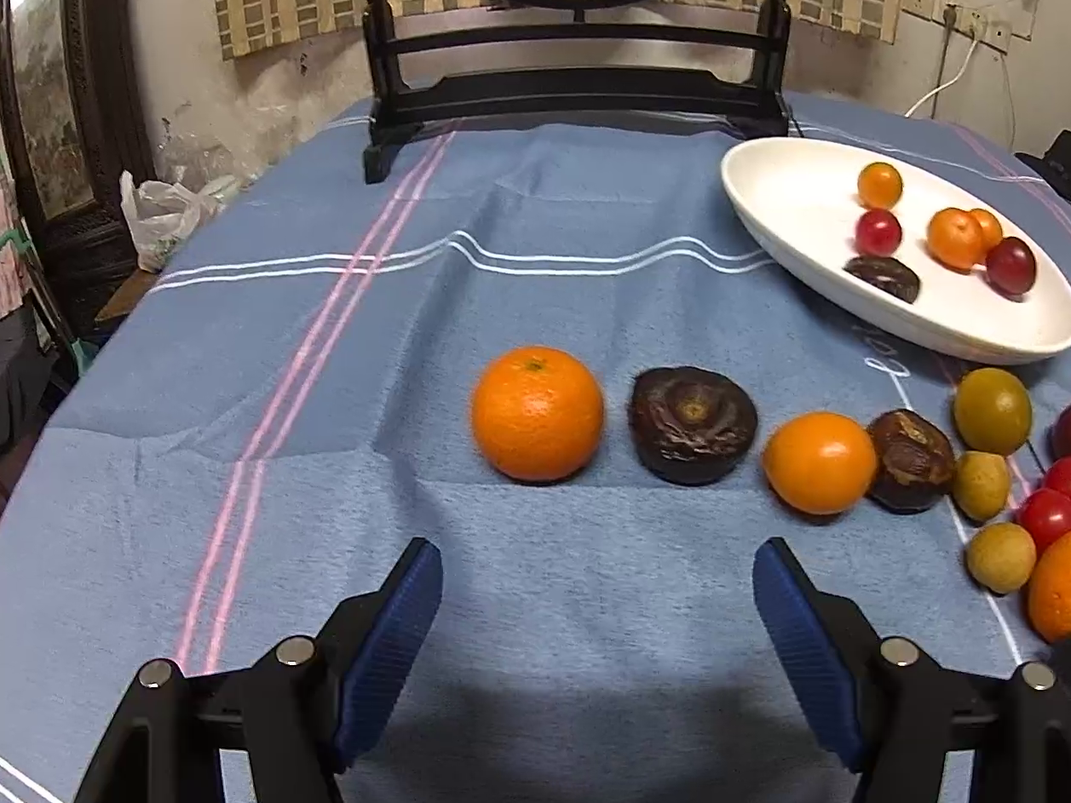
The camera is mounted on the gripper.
how wide the orange fruit @ <534, 404> is?
1: 0.9 centimetres 2: 9.1 centimetres 3: 4.3 centimetres 4: 2.0 centimetres
3

What's the dark wrinkled fruit @ <695, 420>'s width?
1: 4.3 centimetres 2: 42.9 centimetres 3: 9.3 centimetres 4: 20.0 centimetres
1

Pick the nearer of the white plate and the orange fruit @ <534, 404>.
1: the orange fruit 2: the white plate
1

